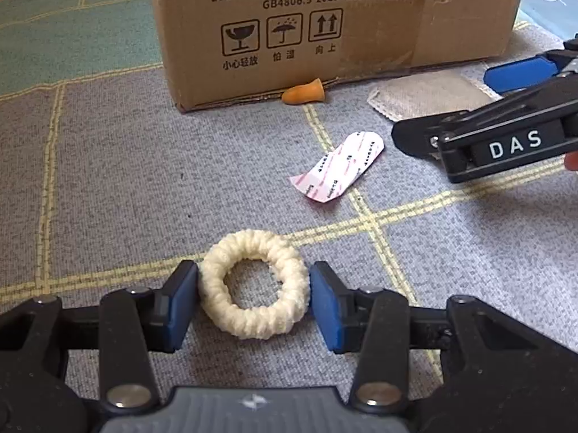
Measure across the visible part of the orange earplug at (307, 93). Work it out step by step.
Real size ≈ 2.4 cm
Edge pixels: (284, 102), (323, 88)
Size in pixels = √((323 − 284)² + (102 − 88)²) = 41 px
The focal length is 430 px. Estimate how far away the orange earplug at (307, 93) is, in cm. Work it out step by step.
Depth = focal length × real size / size in pixels = 430 × 2.4 / 41 = 25.2 cm
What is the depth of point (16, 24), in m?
0.333
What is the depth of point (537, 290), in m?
0.156
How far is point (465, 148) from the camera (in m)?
0.150
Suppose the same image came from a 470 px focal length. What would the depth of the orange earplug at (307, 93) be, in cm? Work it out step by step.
Depth = focal length × real size / size in pixels = 470 × 2.4 / 41 = 27.5 cm
